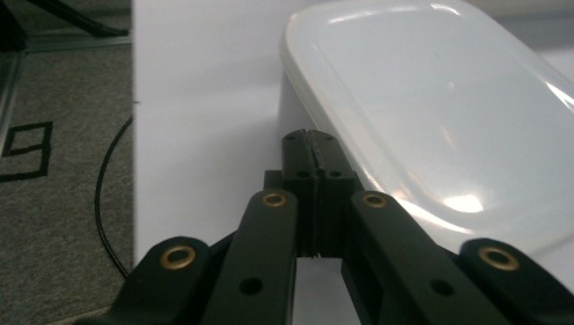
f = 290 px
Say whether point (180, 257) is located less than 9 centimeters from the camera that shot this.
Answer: Yep
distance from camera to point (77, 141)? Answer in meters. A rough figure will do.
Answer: Approximately 0.87 meters
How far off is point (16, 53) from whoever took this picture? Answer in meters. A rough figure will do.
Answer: Approximately 1.02 meters
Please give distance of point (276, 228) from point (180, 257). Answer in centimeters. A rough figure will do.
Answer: Approximately 2 centimeters
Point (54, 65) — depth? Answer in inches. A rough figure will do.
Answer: Approximately 40 inches
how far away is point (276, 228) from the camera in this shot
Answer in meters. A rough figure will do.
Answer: Approximately 0.07 meters
